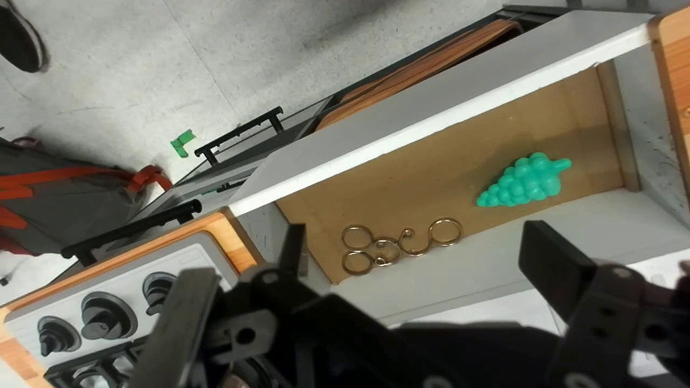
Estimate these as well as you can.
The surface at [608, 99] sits 32.6 centimeters from the camera.
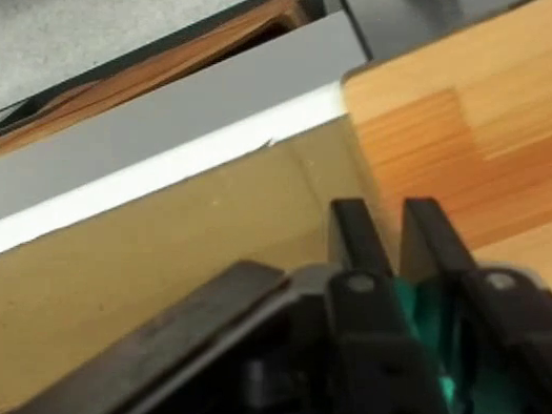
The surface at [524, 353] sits 10.5 centimeters from the camera.
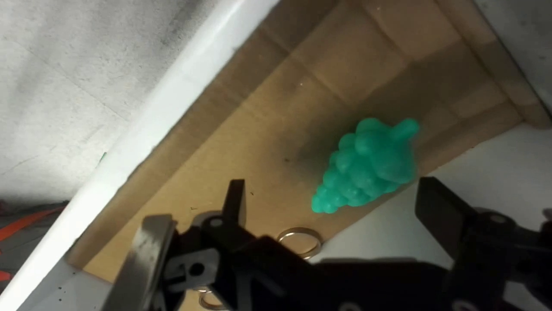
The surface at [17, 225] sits 83.1 centimeters from the camera.
